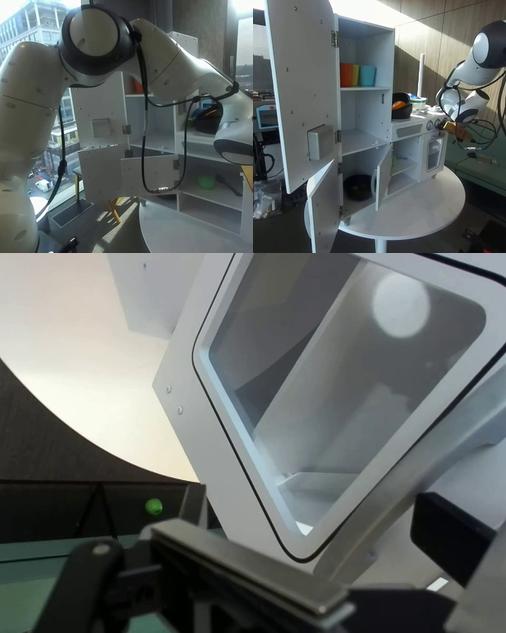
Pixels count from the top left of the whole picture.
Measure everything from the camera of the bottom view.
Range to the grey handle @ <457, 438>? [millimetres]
It's about 139 mm away.
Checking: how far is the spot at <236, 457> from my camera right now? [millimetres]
That's 277 mm.
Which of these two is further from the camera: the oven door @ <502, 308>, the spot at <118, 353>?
It would be the spot at <118, 353>.
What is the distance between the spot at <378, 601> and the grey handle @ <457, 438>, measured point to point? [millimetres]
Estimated: 73 mm.
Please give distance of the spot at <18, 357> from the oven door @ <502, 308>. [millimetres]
Just about 393 mm.
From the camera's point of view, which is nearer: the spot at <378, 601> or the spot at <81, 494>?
The spot at <378, 601>, by the look of it.
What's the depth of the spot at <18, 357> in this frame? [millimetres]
It's 370 mm away.
